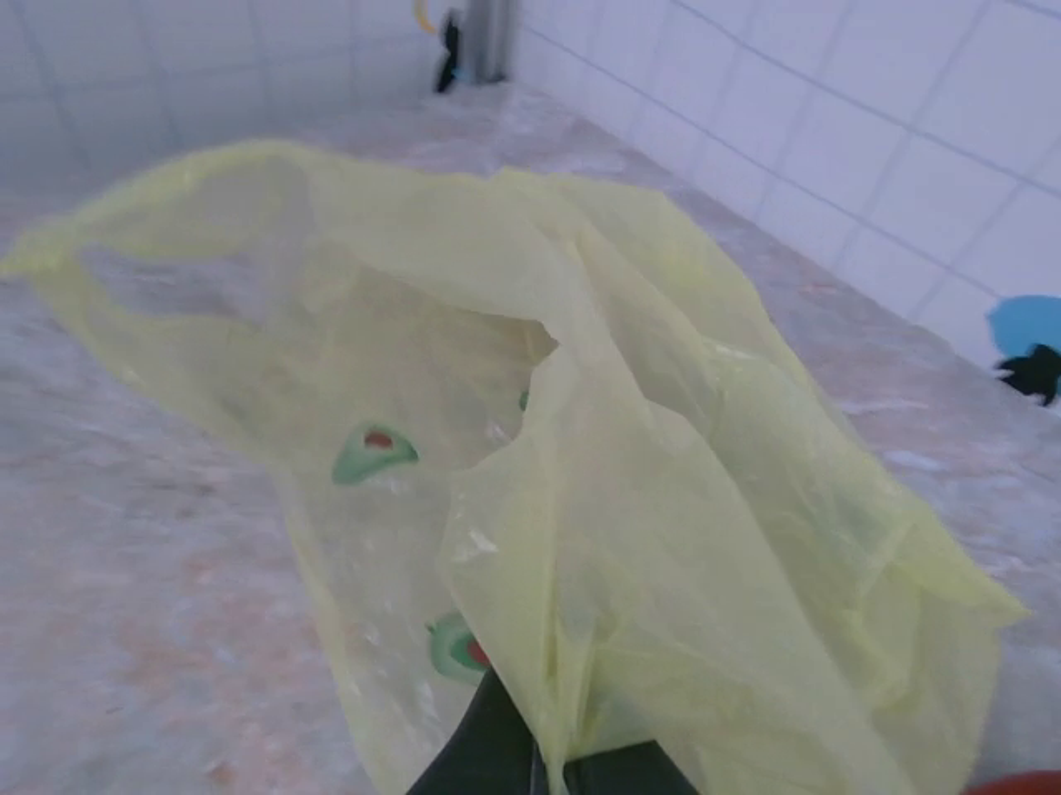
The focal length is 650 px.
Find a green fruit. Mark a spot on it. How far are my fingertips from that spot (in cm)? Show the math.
Where the fingertips would meet: pixel (550, 635), depth ≈ 9.5 cm
Green fruit: pixel (373, 448), depth ≈ 31.3 cm
Ahead = object depth - fingertip depth = 31.3 - 9.5 = 21.8 cm
Right of the fingertips ≈ -8.1 cm
Down from the fingertips ≈ -1.1 cm
Straight-line distance = √(ahead² + right² + down²) = √(21.8² + (-8.1)² + (-1.1)²) = 23.3 cm
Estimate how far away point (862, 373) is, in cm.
41.4
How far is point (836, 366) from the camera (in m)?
0.416
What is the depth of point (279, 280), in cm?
39.0
